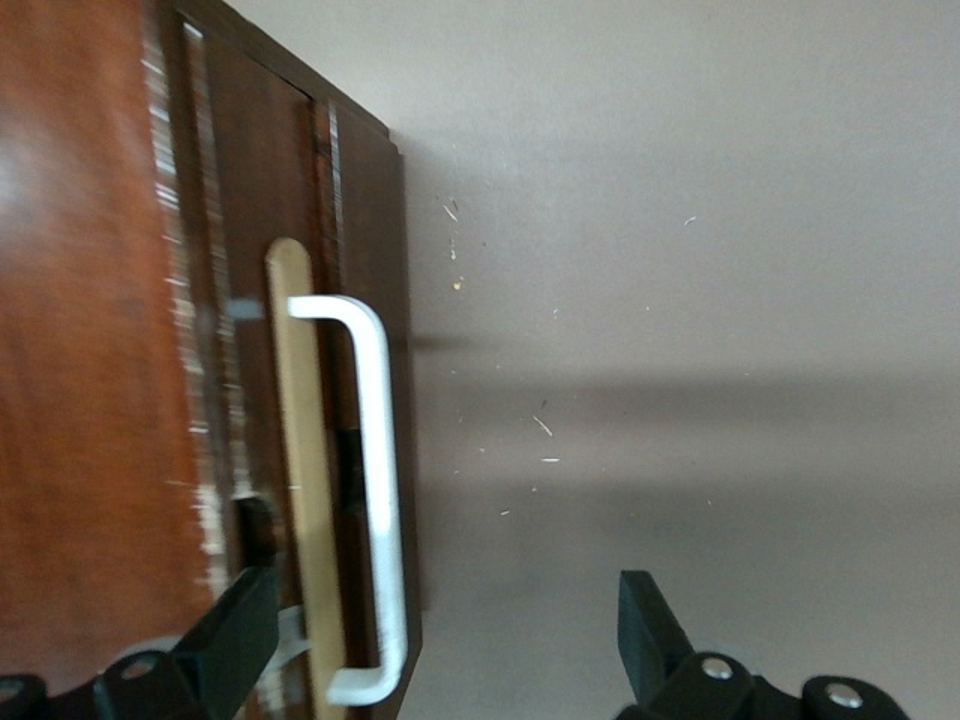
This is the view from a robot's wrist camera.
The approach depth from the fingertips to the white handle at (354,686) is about 59 mm.
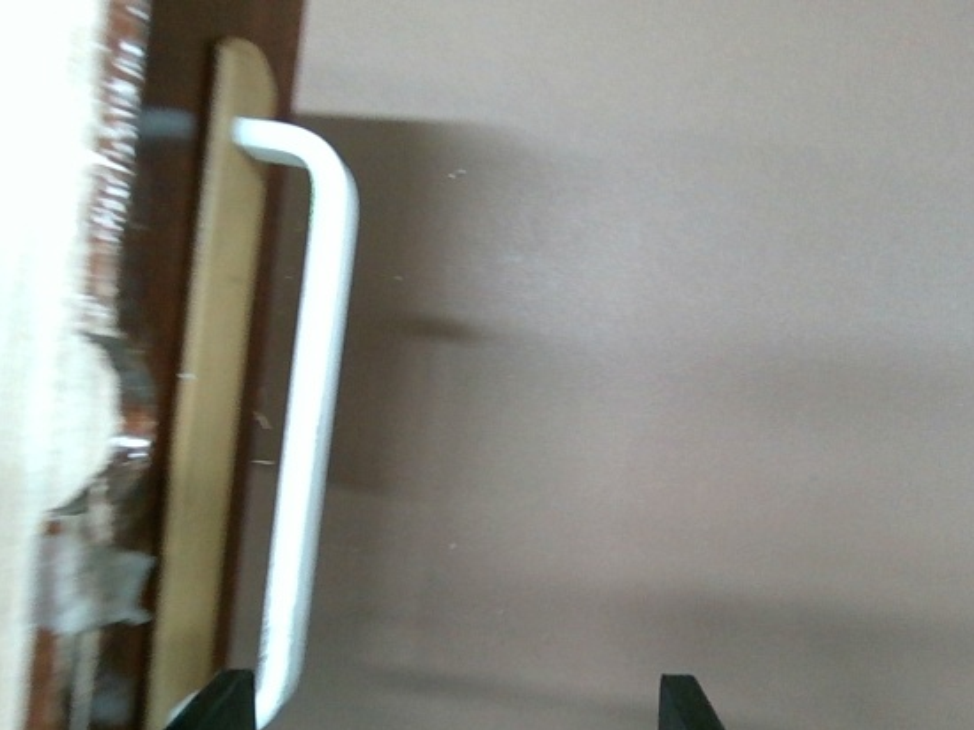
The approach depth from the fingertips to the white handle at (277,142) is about 26 mm.
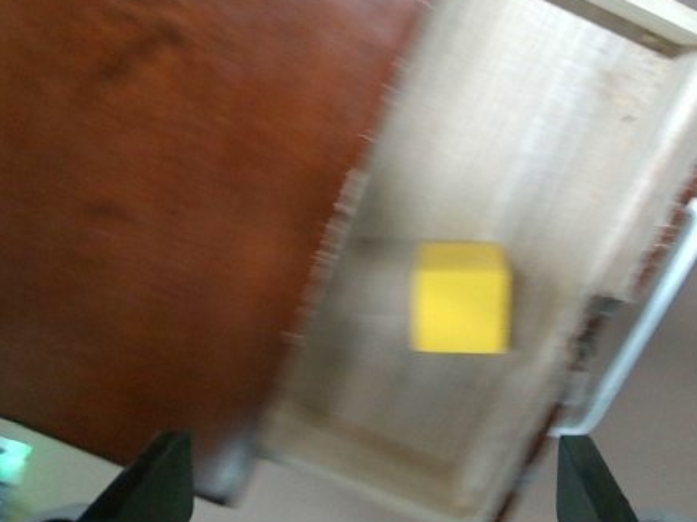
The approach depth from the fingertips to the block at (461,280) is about 170 mm.
